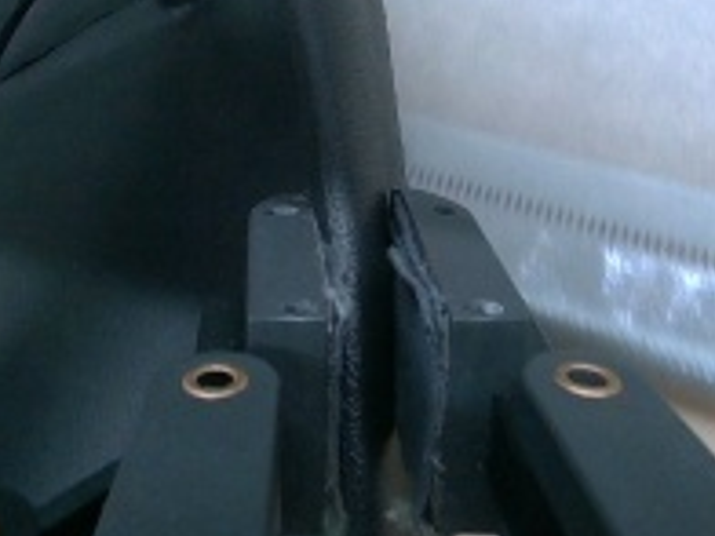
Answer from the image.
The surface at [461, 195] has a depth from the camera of 18.0 cm.
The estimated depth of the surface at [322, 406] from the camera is 7.7 cm.
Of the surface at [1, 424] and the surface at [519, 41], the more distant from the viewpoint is the surface at [519, 41].
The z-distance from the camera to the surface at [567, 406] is 6.9 cm.
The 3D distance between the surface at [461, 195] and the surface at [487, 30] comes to 5.0 cm.
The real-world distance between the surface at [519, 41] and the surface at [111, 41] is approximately 10.0 cm.
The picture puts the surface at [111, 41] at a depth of 17.8 cm.
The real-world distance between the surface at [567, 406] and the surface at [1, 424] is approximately 10.4 cm.
